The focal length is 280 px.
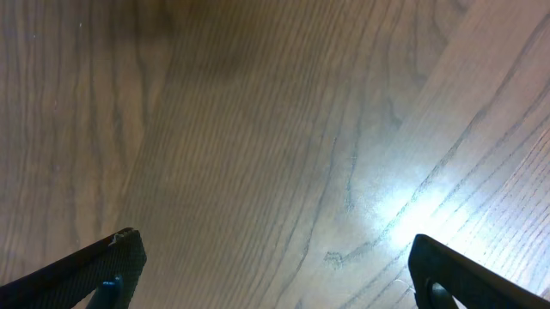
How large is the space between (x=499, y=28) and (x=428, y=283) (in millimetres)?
198

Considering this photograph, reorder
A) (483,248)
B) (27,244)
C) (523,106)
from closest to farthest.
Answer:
1. (523,106)
2. (483,248)
3. (27,244)

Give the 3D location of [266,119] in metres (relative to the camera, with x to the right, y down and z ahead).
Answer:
(-0.004, -0.026, 0.216)

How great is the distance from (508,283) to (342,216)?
17.2 cm

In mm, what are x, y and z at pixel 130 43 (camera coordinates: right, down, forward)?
(-107, -83, 208)

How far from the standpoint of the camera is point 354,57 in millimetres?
201

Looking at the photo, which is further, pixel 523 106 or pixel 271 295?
pixel 271 295

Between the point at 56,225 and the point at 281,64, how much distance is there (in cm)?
24.6

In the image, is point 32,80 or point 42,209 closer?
point 32,80

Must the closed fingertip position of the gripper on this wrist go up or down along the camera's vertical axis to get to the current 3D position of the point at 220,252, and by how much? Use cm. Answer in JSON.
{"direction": "down", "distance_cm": 5.4}

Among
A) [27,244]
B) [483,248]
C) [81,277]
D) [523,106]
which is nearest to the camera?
[81,277]

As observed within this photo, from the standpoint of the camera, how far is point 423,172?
0.220m

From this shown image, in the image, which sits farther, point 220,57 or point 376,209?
point 376,209

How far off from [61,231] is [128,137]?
0.382 ft

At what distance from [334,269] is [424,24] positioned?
0.207 metres

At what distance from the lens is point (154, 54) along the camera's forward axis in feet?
0.684

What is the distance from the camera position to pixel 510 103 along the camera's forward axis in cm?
20.3

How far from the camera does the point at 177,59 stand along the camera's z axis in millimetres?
208

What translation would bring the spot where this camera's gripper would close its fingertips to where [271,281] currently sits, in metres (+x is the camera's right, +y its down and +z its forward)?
(-0.001, 0.083, 0.159)

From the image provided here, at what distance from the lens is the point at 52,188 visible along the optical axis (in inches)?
9.54

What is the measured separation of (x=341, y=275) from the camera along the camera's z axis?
0.248 meters

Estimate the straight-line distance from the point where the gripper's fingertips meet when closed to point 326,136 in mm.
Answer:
138

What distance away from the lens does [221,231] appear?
0.797 ft

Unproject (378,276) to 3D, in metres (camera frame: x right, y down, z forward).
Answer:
(0.094, 0.110, 0.246)

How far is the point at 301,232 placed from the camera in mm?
239

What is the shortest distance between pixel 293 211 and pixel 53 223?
0.218m

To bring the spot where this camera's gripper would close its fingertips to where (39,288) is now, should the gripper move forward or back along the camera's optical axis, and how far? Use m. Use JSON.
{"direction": "back", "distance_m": 0.039}
